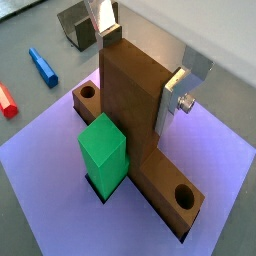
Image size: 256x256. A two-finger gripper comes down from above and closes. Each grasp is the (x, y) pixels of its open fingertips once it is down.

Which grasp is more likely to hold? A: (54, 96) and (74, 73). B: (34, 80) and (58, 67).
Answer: B

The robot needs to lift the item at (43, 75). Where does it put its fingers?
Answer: [[34, 74], [51, 62]]

